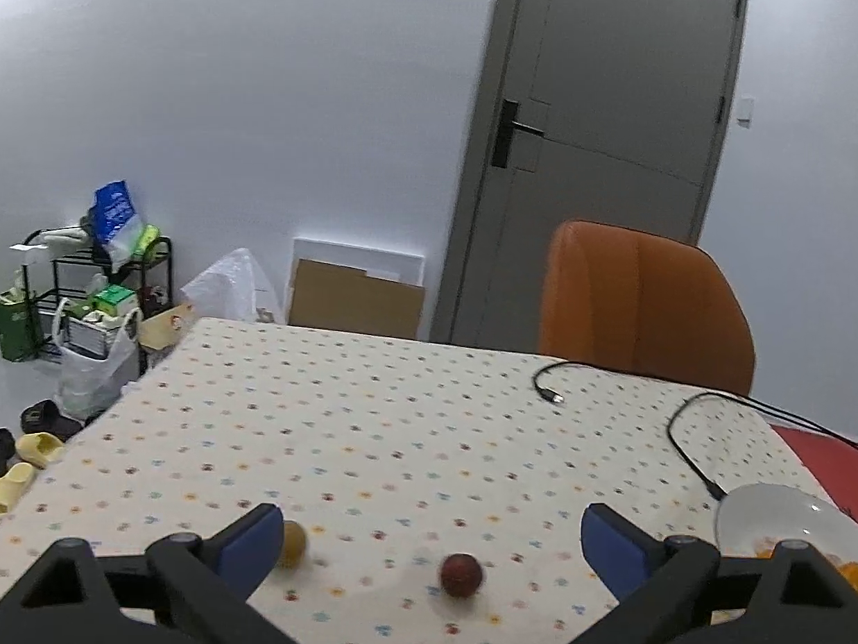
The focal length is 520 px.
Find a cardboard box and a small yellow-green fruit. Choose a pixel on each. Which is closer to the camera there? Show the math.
Cardboard box: at (342, 298), depth ≈ 172.1 cm
Small yellow-green fruit: at (295, 530), depth ≈ 27.8 cm
Depths: 27.8 < 172.1
Answer: small yellow-green fruit
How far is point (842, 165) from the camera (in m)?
0.912
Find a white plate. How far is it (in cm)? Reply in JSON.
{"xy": [758, 518], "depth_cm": 34.8}
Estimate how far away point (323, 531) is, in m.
0.308
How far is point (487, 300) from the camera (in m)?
1.797
